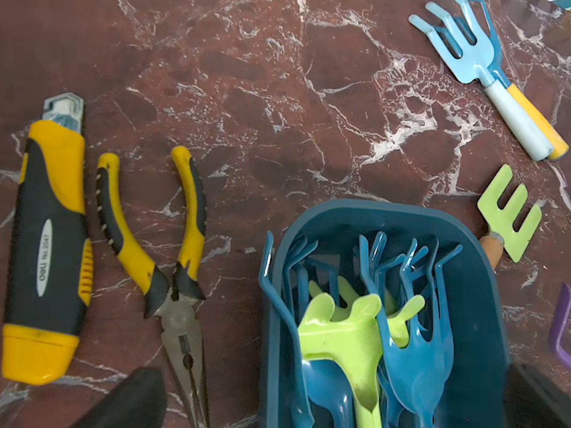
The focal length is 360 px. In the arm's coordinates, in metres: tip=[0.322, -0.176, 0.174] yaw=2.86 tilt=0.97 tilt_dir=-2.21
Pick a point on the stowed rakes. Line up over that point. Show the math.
Stowed rakes: at (365, 358)
Where the gripper would land: (216, 362)
Error right in the picture ≈ 0.071 m
Error up in the picture ≈ 0.002 m
Picture right, in the arm's axes = (cos(yaw), sin(yaw)) = (cos(2.86), sin(2.86)) = (-0.961, 0.278)
Picture up, in the arm's axes = (-sin(yaw), cos(yaw)) = (-0.278, -0.961)
Move = error right × picture right + error up × picture up = 0.071 × (-0.961, 0.278) + 0.002 × (-0.278, -0.961) = (-0.069, 0.018) m
Target = tip + move = (0.322, -0.176) + (-0.069, 0.018) = (0.253, -0.158) m
Distance to move = √((-0.069)² + 0.018²) = 0.071 m
Lined up already (within 0.02 m)? 0.071 ≥ 0.02, so no
